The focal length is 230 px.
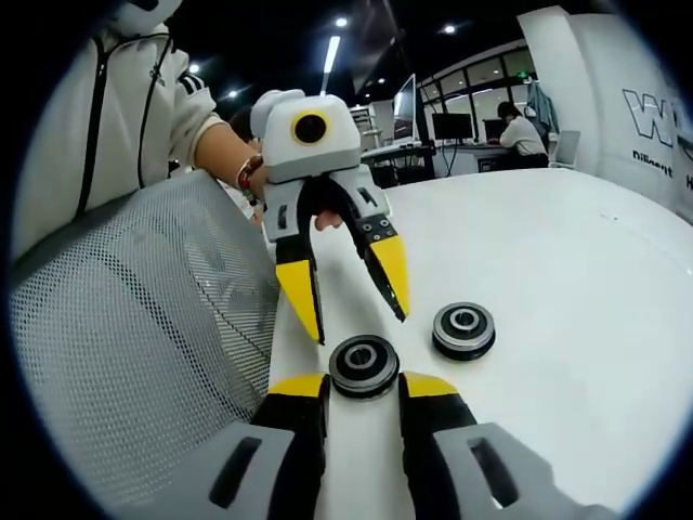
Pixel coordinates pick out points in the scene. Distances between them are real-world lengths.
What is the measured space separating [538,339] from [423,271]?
0.438 ft

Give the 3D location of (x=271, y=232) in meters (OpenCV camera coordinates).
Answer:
(-0.058, -0.023, 0.147)

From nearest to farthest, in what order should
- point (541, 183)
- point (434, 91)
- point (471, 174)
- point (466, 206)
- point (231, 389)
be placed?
point (231, 389) → point (466, 206) → point (541, 183) → point (471, 174) → point (434, 91)

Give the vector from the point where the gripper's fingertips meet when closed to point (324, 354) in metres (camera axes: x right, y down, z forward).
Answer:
(-0.028, 0.004, 0.037)

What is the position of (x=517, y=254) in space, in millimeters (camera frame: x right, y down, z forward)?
(181, -14, 214)

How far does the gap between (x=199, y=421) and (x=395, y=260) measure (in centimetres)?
16.9

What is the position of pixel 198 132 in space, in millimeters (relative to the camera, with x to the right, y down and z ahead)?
(-241, -204, 243)

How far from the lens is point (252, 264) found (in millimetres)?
265

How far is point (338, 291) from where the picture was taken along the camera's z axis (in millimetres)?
230

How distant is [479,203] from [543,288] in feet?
0.887

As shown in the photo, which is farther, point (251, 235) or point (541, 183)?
point (541, 183)

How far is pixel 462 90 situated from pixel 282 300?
16.112 feet

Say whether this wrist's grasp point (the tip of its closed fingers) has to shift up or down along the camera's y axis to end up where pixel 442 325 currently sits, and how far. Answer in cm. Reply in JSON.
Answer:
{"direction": "up", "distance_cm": 2.3}

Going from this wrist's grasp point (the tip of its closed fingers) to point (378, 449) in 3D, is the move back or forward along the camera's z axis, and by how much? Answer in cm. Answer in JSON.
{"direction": "back", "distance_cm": 3.3}

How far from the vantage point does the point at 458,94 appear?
324.3 centimetres

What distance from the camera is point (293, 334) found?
0.188 meters

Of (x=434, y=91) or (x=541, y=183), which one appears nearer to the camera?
(x=541, y=183)

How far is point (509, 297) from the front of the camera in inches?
6.46

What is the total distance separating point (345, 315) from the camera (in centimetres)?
19.6

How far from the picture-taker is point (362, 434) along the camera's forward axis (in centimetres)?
10.2

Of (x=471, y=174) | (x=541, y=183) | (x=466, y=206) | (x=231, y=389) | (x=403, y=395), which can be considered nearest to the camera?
(x=403, y=395)

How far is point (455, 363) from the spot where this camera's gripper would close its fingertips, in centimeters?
6.0

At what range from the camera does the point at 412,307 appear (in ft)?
0.615

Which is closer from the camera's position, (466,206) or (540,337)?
(540,337)

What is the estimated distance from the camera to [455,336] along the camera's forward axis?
0.128 meters

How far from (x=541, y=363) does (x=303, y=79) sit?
4724mm
